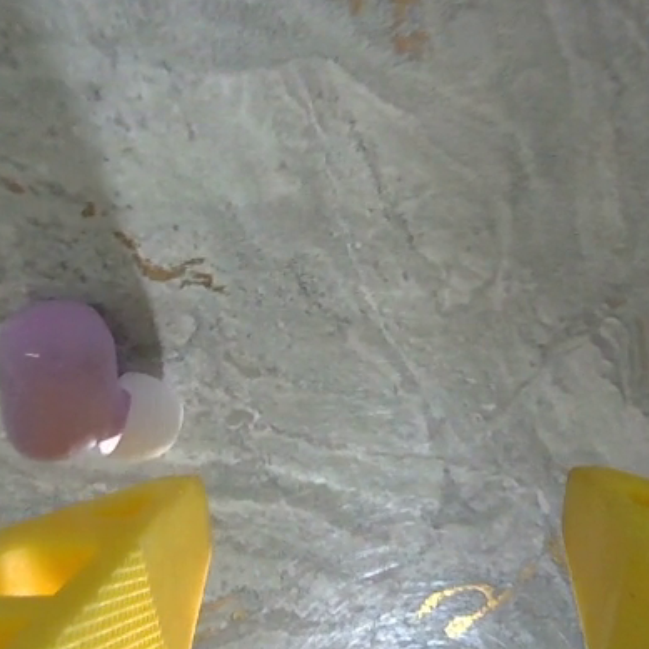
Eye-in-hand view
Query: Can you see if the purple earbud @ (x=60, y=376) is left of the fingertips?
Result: yes
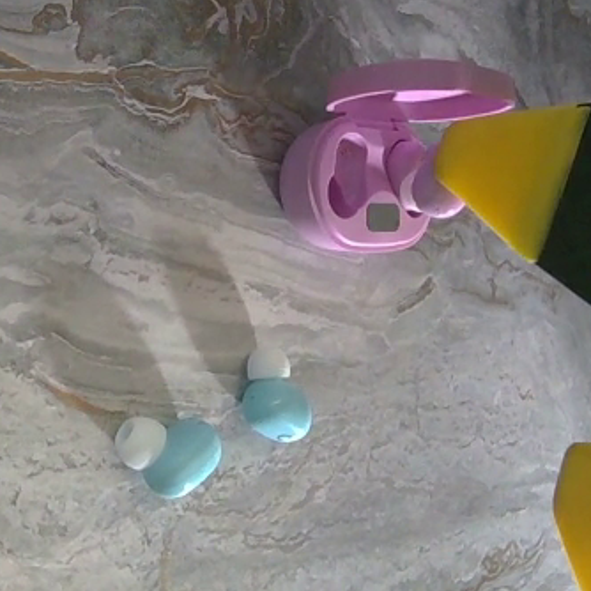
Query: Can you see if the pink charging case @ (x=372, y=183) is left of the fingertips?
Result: no
